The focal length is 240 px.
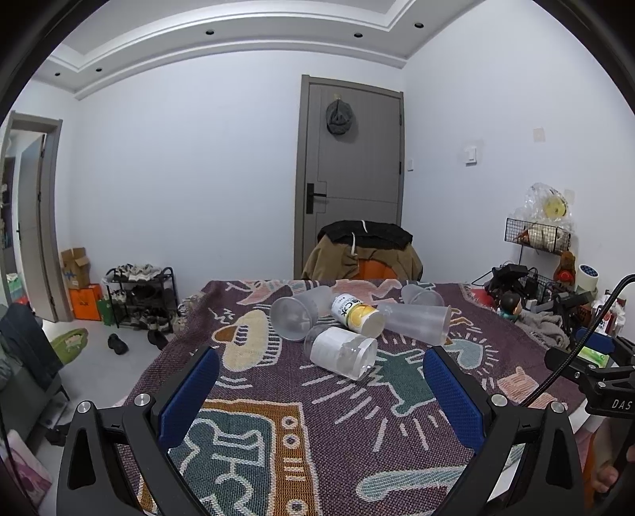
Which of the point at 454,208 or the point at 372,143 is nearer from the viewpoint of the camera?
the point at 454,208

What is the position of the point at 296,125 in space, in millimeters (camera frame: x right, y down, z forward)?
(-175, -1147, 1609)

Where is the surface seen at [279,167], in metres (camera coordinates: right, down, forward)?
(-0.301, -0.812, 1.695)

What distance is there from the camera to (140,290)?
1.58 m

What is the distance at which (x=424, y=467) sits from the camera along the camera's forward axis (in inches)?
7.44

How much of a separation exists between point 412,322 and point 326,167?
5.244 ft

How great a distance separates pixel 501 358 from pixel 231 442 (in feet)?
1.58

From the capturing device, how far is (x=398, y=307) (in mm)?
474

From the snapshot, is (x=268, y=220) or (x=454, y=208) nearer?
(x=454, y=208)

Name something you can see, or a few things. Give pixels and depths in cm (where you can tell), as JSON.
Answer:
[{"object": "long frosted tumbler", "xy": [417, 322], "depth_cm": 43.1}, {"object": "white band", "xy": [341, 351]}, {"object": "frosted cup", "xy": [298, 316], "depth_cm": 43.7}, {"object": "grey door", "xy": [351, 179], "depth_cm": 180.2}, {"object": "yellow-and-white labelled cup", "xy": [357, 316], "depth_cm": 45.4}]

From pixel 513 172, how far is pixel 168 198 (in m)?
2.24

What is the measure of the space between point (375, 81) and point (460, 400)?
229.3cm

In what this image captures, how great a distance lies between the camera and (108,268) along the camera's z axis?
5.375ft

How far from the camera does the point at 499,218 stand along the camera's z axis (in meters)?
0.91

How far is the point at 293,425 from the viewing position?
257 mm

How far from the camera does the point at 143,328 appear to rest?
1653mm

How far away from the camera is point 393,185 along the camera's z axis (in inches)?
73.50

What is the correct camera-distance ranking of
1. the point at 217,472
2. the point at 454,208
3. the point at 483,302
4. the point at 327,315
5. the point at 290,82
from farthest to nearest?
1. the point at 290,82
2. the point at 454,208
3. the point at 483,302
4. the point at 327,315
5. the point at 217,472
